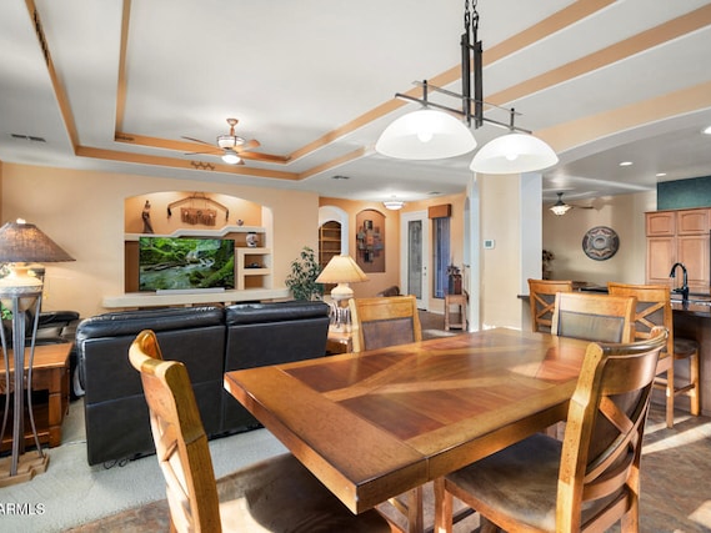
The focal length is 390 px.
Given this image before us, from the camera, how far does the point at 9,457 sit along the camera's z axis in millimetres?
2249

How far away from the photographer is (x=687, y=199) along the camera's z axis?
6.00 m

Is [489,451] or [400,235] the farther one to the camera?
[400,235]

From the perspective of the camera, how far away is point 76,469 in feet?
7.04

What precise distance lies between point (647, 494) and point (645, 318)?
1.31 meters

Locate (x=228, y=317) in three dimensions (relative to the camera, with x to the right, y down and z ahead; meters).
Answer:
(-0.76, 0.31, 2.33)

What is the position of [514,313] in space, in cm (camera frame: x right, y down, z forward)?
(173, 52, 424)

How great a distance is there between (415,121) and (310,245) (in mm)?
5402

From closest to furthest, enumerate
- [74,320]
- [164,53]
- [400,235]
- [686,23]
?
[686,23] < [164,53] < [74,320] < [400,235]

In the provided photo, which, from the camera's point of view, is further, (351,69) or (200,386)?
(351,69)

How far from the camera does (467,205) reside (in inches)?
271

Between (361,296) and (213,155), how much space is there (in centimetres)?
460

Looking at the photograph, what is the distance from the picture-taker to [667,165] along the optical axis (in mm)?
5142

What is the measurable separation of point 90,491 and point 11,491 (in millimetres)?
390

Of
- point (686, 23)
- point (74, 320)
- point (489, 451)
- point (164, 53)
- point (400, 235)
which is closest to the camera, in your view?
point (489, 451)

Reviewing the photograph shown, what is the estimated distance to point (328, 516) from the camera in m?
1.02

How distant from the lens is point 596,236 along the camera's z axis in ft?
24.8

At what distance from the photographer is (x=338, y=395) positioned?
1.20 meters

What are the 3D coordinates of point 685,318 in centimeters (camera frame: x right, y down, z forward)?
(252, 40, 296)

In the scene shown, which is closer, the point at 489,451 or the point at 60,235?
the point at 489,451

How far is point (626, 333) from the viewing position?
1.92 meters

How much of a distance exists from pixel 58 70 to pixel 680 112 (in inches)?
172

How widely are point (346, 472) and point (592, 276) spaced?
833 centimetres
